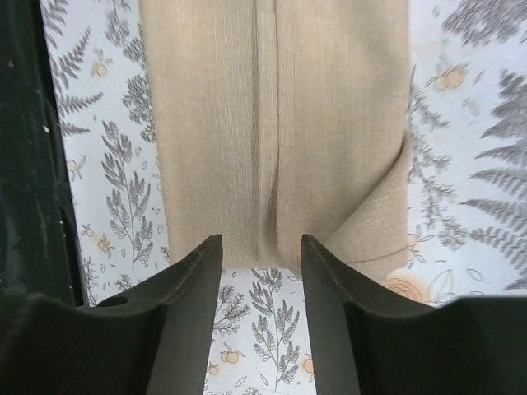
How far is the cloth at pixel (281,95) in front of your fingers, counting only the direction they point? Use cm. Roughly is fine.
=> 10 centimetres
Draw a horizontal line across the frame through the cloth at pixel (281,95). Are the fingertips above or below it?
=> below
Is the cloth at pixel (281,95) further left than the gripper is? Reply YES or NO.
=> NO
